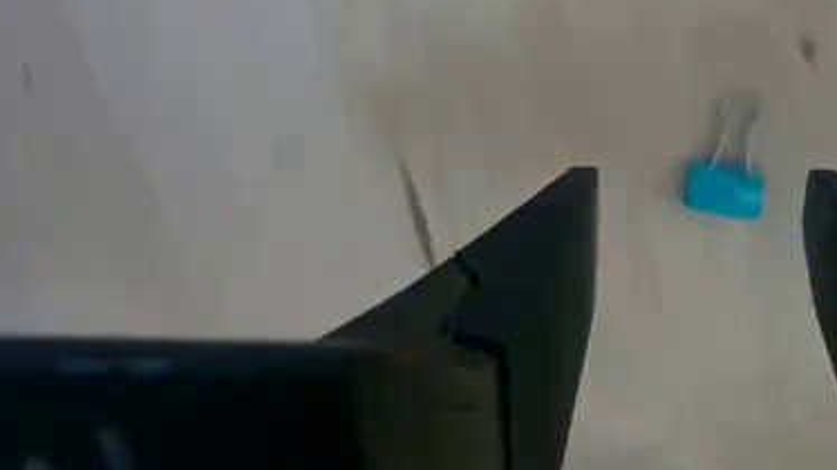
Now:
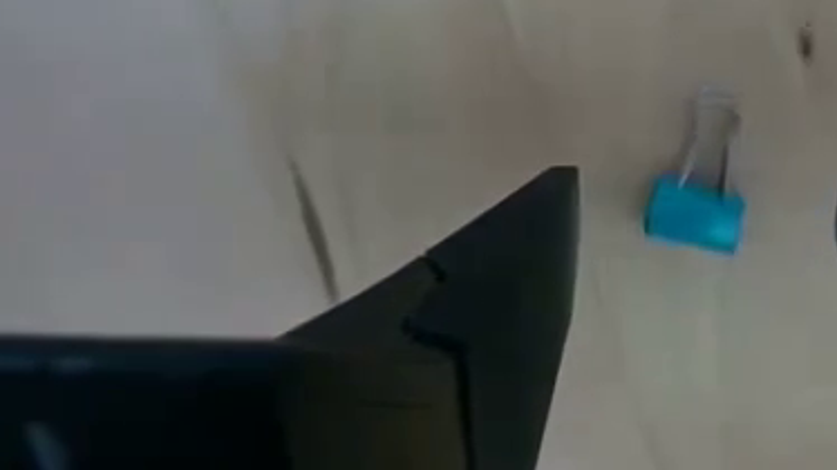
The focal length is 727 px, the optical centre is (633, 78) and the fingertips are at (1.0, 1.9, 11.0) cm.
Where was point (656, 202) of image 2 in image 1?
[692, 182]
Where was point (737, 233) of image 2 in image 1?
[759, 205]
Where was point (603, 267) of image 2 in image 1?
[647, 236]
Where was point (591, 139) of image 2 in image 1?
[633, 132]
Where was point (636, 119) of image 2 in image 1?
[671, 117]
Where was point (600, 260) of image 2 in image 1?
[645, 231]
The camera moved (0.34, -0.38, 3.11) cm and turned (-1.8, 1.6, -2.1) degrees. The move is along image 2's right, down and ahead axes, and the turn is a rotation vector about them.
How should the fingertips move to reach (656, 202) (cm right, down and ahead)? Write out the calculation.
In image 1: (692, 182)
Lens distortion: small
Without the rotation = (692, 182) rotated by (1.8, -1.6, 2.1) degrees = (668, 160)
Disparity in y = 160 - 202 = -42 px
Pixels from centre = 160 - 78 = 82 px
Depth = (focal length * move down - pixels from centre * move ahead) / disparity = (727 * (-0.38) - 82 * 3.11) / (-42) = (-276.26 - 255.02) / (-42) = -531.28 / (-42) = 12.6 cm
Right of the camera = (x - centre x) * depth / focal length = (656 - 633) * 12.6 / 727 = 0.4 cm
Down from the camera = (y - centre y) * depth / focal length = (202 - 78) * 12.6 / 727 = 2.1 cm
Offset = (right, down, depth) - fingertips = (0.4, 2.1, 12.6) - (1.0, 1.9, 11.0) = (-0.6, 0.2, 1.6) cm
If I closed now, would that point be between the fingertips? maybe
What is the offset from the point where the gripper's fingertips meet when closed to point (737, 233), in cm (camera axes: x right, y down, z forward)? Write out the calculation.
In image 1: (759, 205)
Lens distortion: small
Without the rotation = (759, 205) rotated by (1.8, -1.6, 2.1) degrees = (733, 185)
Disparity in y = 185 - 233 = -48 px
Pixels from centre = 185 - 78 = 107 px
Depth = (focal length * move down - pixels from centre * move ahead) / disparity = (727 * (-0.38) - 107 * 3.11) / (-48) = (-276.26 - 332.77) / (-48) = -609.03 / (-48) = 12.7 cm
Right of the camera = (x - centre x) * depth / focal length = (737 - 633) * 12.7 / 727 = 1.8 cm
Down from the camera = (y - centre y) * depth / focal length = (233 - 78) * 12.7 / 727 = 2.7 cm
Offset = (right, down, depth) - fingertips = (1.8, 2.7, 12.7) - (1.0, 1.9, 11.0) = (0.8, 0.8, 1.7) cm
If I closed now, would that point be between the fingertips? maybe
